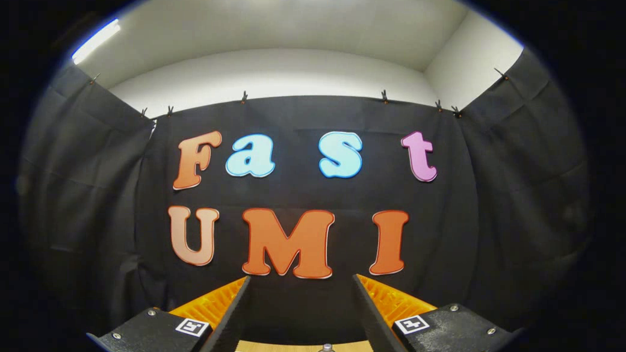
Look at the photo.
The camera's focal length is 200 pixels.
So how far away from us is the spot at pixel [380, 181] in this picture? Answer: 71.4 centimeters
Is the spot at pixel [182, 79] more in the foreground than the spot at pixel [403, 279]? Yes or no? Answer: no
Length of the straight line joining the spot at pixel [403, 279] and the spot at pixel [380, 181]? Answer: 45.0 centimeters
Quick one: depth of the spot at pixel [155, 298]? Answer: 56.6 centimeters
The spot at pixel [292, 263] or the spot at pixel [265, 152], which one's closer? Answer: the spot at pixel [292, 263]
